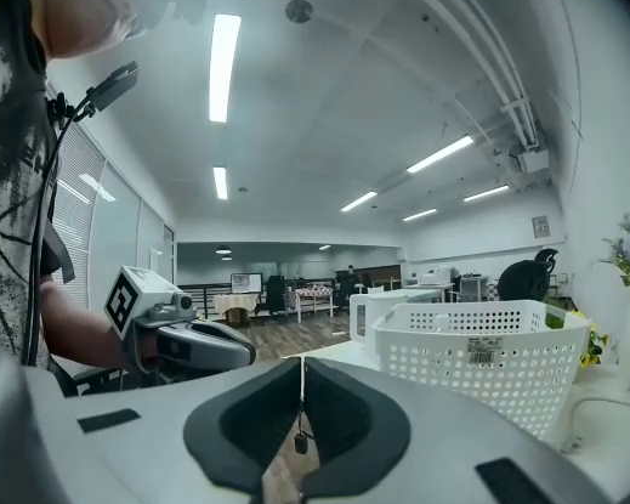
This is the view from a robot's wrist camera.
What's the depth of the point at (180, 215) in this frame?

4.08 meters

Let me check the distance from the point at (339, 186) to the point at (396, 307).

5.07 meters

Looking at this photo, what's the depth of the point at (323, 132)?

3.15 meters

Give the depth of the point at (390, 247) relative to the camera.

6.93 meters

